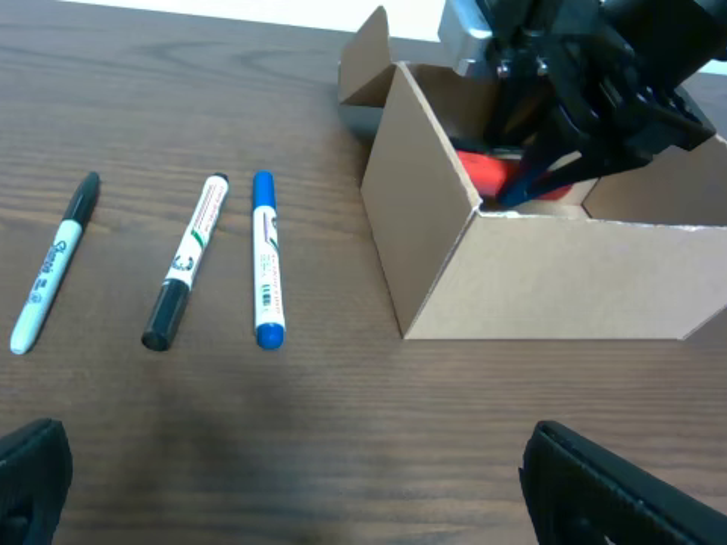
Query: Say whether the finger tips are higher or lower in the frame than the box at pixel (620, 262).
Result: Lower.
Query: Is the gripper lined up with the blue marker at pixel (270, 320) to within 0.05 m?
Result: No.
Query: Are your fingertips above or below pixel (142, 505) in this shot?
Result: Above.
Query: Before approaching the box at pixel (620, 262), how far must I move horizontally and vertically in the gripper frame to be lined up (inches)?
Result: 6.3 in to the right, 1.1 in down.
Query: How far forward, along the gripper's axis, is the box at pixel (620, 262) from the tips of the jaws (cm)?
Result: 14.7 cm.
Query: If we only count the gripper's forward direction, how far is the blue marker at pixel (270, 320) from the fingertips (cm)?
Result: 15.0 cm.
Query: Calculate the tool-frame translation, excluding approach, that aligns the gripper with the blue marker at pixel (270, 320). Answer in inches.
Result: 0.4 in to the left, 2.5 in down.
